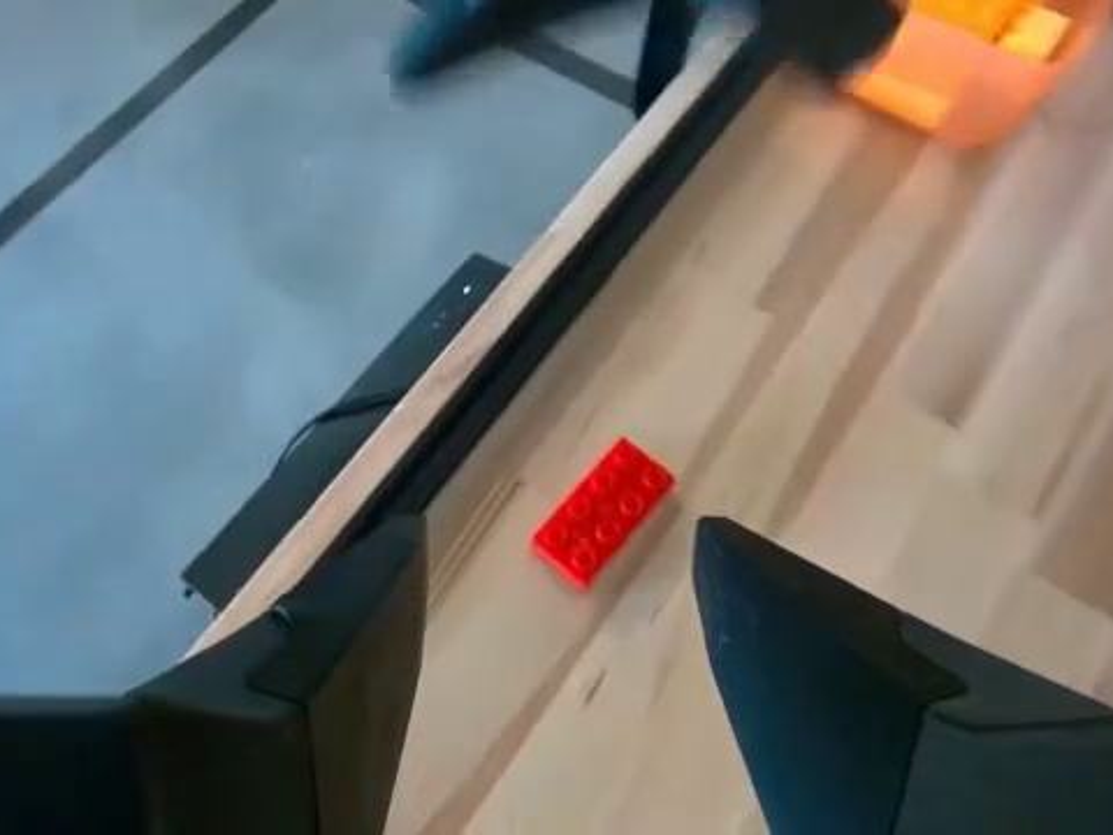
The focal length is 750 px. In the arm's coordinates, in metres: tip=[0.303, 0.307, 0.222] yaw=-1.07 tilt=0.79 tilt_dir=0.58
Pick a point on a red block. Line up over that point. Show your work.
Red block: at (580, 536)
Going straight down, the gripper lands at: (573, 699)
Offset right in the image ≈ 0.006 m
Offset up in the image ≈ 0.064 m
Image right, in the arm's axes = (cos(yaw), sin(yaw)) = (cos(-1.07), sin(-1.07)) = (0.480, -0.877)
Image up, in the arm's axes = (-sin(yaw), cos(yaw)) = (0.877, 0.480)
Move = offset right * image right + offset up * image up = 0.006 * (0.480, -0.877) + 0.064 * (0.877, 0.480) = (0.059, 0.025) m
Target = tip + move = (0.303, 0.307) + (0.059, 0.025) = (0.362, 0.332) m
Length of the move = sqrt(0.059^2 + 0.025^2) = 0.064 m
Lined up already (within 0.02 m)? 0.064 >= 0.02, so no
